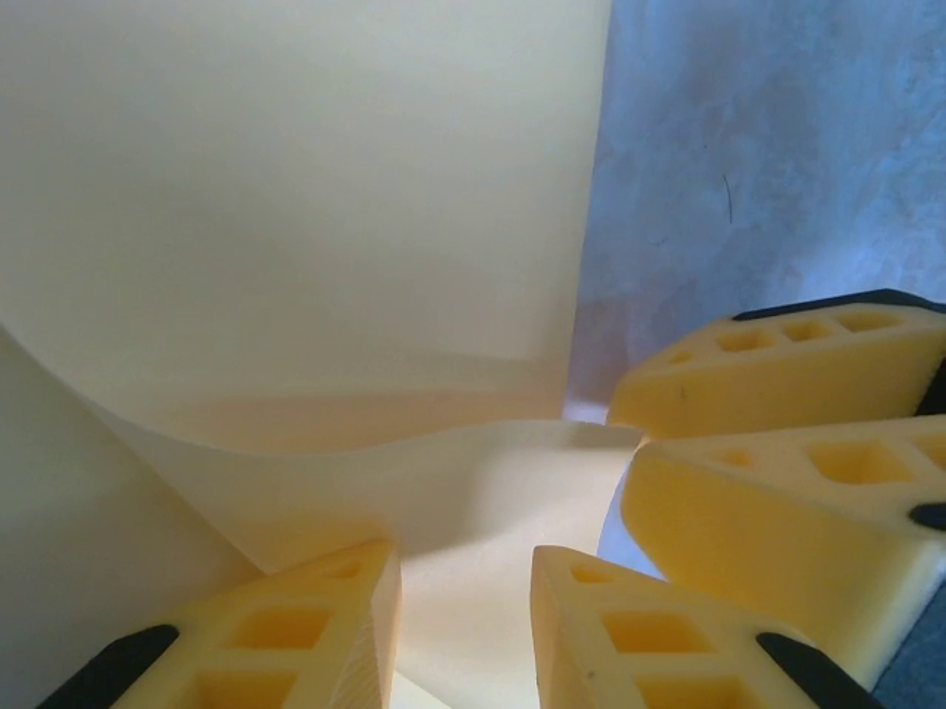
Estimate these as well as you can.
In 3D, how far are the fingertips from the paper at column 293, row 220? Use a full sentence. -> The paper at column 293, row 220 is located 6.0 centimetres from the end effector's fingertips.
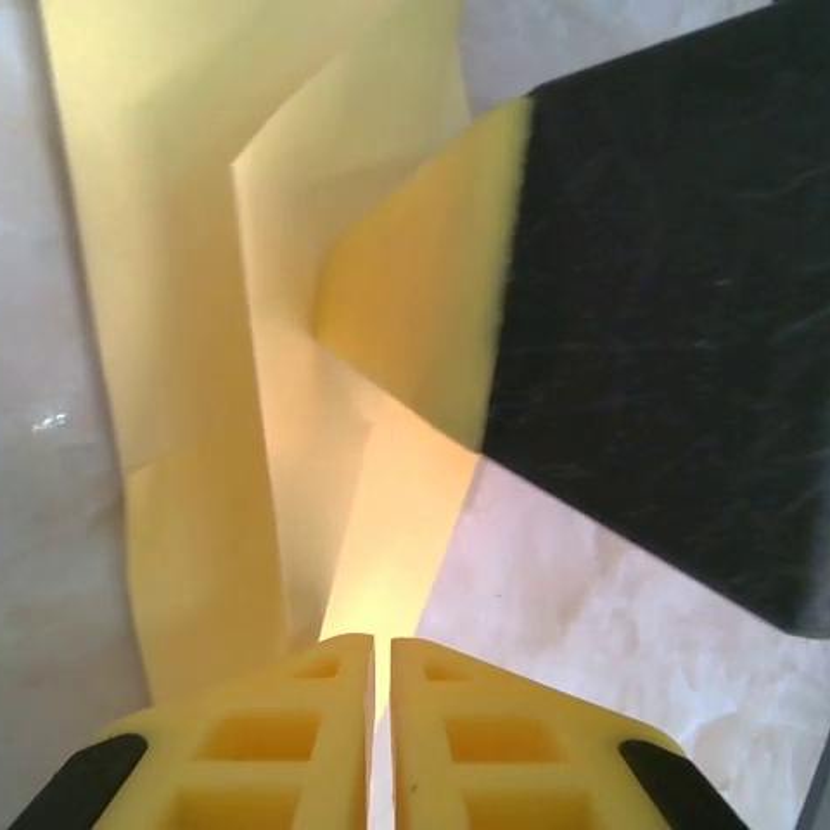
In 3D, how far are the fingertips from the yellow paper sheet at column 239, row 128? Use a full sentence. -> The yellow paper sheet at column 239, row 128 is located 8.8 centimetres from the end effector's fingertips.
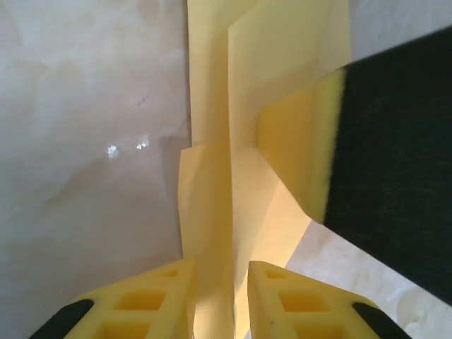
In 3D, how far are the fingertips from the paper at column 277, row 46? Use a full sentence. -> The paper at column 277, row 46 is located 9.4 centimetres from the end effector's fingertips.
